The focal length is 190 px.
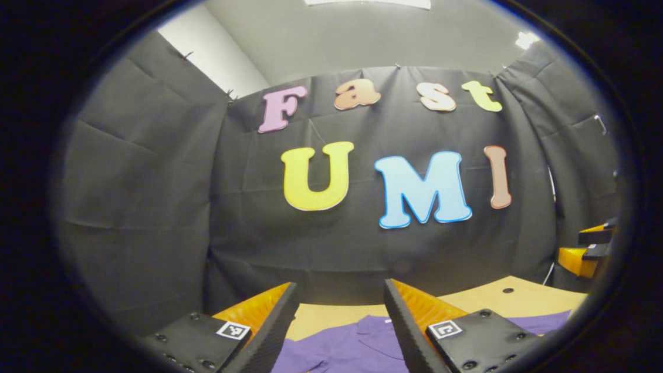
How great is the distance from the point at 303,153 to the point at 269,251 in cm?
50.9

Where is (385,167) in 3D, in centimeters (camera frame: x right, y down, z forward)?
(20.3, -8.4, 68.2)

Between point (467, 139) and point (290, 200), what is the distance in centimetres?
80.8

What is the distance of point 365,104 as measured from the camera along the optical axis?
767mm

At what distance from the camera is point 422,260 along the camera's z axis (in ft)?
1.908

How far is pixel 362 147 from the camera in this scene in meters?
0.728

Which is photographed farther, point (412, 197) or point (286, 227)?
point (286, 227)

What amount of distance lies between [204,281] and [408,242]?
116.9 centimetres

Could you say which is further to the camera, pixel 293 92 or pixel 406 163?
pixel 293 92

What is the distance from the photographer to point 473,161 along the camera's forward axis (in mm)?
589

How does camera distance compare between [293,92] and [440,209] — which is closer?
[440,209]

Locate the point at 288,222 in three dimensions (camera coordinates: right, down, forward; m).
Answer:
(-0.180, 0.167, 0.751)

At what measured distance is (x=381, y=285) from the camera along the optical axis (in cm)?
60.1

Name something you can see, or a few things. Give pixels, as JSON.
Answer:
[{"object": "purple button shirt", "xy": [347, 360]}, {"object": "wooden table", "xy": [493, 298]}]

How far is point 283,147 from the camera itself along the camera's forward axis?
85.1 centimetres

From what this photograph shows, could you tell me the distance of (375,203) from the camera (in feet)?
2.201

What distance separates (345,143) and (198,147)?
94.1 centimetres

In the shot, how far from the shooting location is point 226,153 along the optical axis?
95.4 cm
